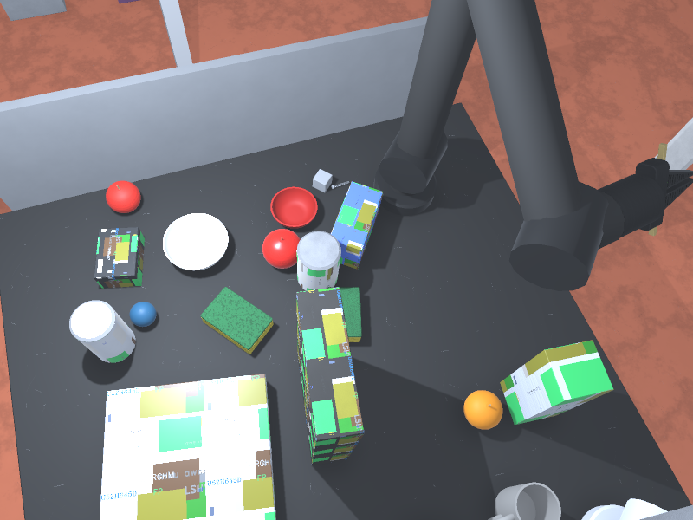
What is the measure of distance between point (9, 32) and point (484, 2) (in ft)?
7.421

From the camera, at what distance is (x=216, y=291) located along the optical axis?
0.981 m

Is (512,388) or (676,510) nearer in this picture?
(676,510)

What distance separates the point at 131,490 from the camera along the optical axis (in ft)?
2.575

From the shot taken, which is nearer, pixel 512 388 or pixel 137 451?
pixel 137 451

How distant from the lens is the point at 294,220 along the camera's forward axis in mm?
1052

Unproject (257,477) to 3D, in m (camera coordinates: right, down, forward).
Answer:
(-0.131, 0.321, 0.805)

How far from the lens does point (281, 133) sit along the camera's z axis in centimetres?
125.3

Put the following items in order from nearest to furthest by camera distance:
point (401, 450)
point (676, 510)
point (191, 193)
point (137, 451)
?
point (676, 510) → point (137, 451) → point (401, 450) → point (191, 193)

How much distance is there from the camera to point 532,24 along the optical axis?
610 mm

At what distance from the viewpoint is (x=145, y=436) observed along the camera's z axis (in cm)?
81.9

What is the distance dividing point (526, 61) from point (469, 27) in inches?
5.12

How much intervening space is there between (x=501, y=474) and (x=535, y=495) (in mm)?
60

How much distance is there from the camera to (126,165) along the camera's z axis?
1.164m

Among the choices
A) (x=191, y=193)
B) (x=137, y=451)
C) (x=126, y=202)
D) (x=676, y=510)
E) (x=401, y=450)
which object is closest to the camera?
(x=676, y=510)

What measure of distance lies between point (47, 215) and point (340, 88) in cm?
64.1

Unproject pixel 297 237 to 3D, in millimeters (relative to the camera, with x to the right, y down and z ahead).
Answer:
(-88, -40, 980)

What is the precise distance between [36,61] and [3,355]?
118.3 cm

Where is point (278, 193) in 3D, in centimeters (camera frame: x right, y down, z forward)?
(-13.0, -12.7, 104.5)

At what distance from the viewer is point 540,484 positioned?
31.15 inches

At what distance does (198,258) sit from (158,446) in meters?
0.337

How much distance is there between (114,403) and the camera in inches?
32.92
